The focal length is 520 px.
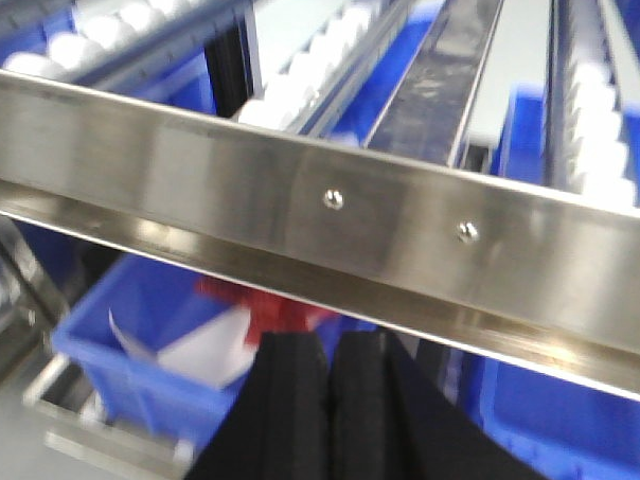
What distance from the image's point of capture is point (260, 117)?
0.976 ft

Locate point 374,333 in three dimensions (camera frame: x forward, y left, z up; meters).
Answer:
(0.113, -0.012, -0.020)

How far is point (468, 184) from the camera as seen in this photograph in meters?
0.19

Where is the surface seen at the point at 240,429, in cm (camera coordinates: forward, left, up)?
(8.4, 1.3, -3.0)

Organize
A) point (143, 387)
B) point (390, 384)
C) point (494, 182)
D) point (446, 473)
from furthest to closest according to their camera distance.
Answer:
point (143, 387) > point (494, 182) > point (390, 384) > point (446, 473)

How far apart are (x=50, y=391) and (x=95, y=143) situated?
67.6 centimetres

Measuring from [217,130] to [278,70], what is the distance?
0.16 metres

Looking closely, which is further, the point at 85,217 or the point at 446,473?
the point at 85,217

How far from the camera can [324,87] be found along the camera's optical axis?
34.2 centimetres

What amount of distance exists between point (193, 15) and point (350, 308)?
0.31 metres

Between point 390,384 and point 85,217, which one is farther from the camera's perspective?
point 85,217

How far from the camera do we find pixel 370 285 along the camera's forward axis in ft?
0.90

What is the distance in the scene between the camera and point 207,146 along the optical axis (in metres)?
0.22

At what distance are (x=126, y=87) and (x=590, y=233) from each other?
333 mm

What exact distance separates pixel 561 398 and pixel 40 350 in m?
0.85

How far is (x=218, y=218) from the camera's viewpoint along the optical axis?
0.822ft

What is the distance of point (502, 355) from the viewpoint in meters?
0.26

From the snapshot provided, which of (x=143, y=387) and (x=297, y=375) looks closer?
(x=297, y=375)

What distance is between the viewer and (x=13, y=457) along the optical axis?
3.164 ft

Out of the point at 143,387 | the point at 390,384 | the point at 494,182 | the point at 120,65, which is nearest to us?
the point at 390,384

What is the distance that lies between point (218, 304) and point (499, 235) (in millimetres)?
754

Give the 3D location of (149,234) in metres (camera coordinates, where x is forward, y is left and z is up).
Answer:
(0.301, 0.097, 0.003)

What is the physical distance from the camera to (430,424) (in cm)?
8.1
